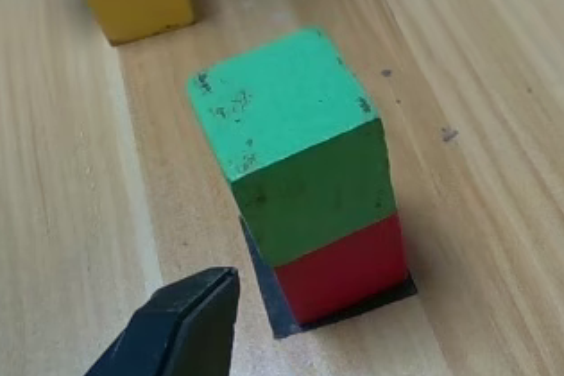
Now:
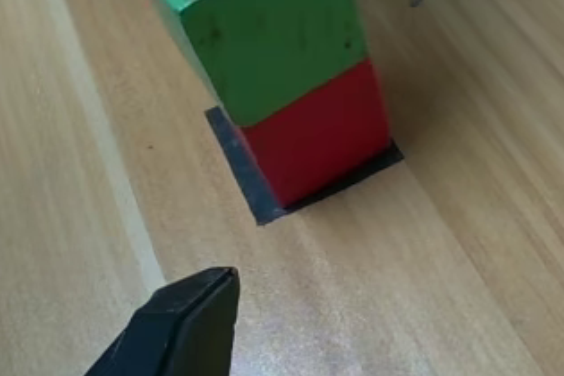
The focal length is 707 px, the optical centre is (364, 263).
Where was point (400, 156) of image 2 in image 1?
[413, 290]
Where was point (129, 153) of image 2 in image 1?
[165, 246]
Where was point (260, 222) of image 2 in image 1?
[277, 336]
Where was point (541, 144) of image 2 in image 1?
[545, 298]
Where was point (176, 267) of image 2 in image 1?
hidden
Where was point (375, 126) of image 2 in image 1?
[394, 264]
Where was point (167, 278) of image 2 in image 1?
out of view
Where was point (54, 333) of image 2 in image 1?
out of view
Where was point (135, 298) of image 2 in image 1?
out of view
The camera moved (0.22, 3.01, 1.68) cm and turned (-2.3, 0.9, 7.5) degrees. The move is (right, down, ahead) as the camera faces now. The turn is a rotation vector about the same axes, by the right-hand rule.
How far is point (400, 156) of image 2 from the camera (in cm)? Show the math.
In image 1: (413, 290)
Lens distortion: small
Corrected for the turn = (413, 290) rotated by (2.3, -0.9, -7.5) degrees = (403, 256)
Disparity in y = 256 - 156 = 100 px
Pixels from centre = 256 - 263 = -7 px
Depth = (focal length × move down - pixels from centre × move ahead) / disparity = (707 × 3.01 - (-7) × 1.68) / 100 = (2128.07 - (-11.76)) / 100 = 2139.83 / 100 = 21.4 cm
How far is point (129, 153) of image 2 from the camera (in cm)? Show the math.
In image 1: (165, 246)
Lens distortion: small
Corrected for the turn = (165, 246) rotated by (2.3, -0.9, -7.5) degrees = (150, 245)
Disparity in y = 245 - 153 = 92 px
Pixels from centre = 245 - 263 = -18 px
Depth = (focal length × move down - pixels from centre × move ahead) / disparity = (707 × 3.01 - (-18) × 1.68) / 92 = (2128.07 - (-30.24)) / 92 = 2158.31 / 92 = 23.5 cm
